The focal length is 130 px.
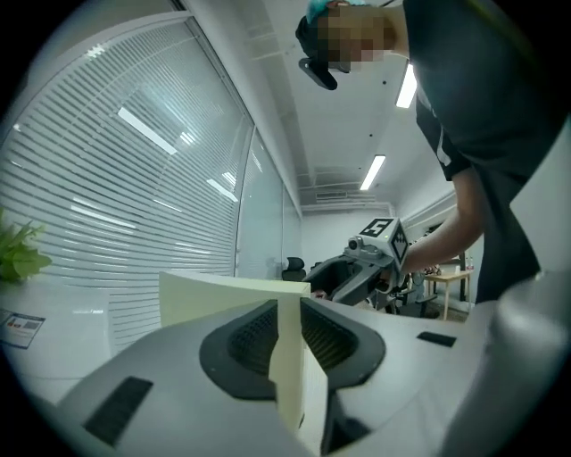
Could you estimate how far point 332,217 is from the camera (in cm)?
401.5

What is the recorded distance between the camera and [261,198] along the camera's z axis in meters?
1.289

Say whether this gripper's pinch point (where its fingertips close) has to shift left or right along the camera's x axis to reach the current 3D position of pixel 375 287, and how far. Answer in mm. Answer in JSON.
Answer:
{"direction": "right", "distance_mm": 132}

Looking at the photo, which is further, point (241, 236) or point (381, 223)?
point (241, 236)

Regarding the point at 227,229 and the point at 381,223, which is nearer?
the point at 381,223

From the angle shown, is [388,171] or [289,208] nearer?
[289,208]

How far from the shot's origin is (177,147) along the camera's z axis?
1.414 feet

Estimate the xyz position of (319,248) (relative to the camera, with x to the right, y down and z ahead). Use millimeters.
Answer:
(924, 504, 3824)

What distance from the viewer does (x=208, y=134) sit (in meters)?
0.601

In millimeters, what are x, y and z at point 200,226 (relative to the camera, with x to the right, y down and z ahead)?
(-422, -24, 583)

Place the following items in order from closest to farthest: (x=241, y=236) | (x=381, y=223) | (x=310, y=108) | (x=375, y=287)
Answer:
1. (x=375, y=287)
2. (x=381, y=223)
3. (x=241, y=236)
4. (x=310, y=108)

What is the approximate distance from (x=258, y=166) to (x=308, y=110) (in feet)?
5.070

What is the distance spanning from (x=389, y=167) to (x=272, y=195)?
3.115 meters

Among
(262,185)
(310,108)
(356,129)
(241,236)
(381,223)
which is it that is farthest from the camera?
(356,129)

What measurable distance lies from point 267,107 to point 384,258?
83.01 inches

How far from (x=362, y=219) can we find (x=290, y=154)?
9.234 feet

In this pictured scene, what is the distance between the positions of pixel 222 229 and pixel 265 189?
0.788 meters

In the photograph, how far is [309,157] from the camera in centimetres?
274.7

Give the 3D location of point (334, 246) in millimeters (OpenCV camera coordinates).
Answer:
(1332, 450, 3757)

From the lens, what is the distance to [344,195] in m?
3.465

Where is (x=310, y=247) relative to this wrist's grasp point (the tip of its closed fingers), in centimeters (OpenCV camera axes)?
(63.7, 42.8, 376.6)

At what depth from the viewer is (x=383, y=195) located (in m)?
3.522

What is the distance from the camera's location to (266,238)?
4.401 ft

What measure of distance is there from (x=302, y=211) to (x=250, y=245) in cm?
338.9

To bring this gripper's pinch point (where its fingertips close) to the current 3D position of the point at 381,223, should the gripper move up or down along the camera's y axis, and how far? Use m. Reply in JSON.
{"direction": "up", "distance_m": 0.068}

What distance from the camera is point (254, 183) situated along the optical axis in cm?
114.4

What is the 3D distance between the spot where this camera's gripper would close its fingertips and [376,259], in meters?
0.158
